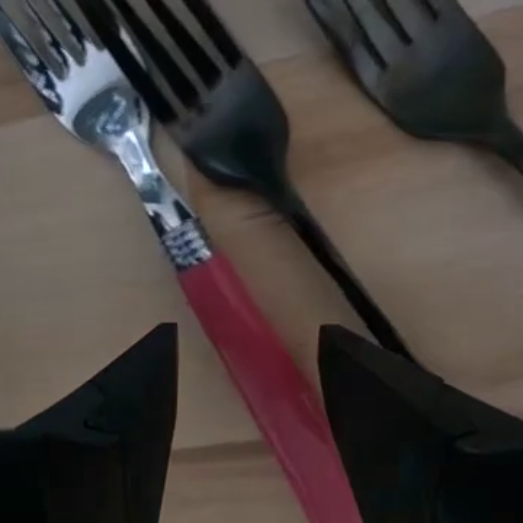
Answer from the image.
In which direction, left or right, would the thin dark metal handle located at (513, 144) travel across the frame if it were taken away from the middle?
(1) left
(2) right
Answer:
(2)
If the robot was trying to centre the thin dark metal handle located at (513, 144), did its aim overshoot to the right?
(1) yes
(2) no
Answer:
(2)
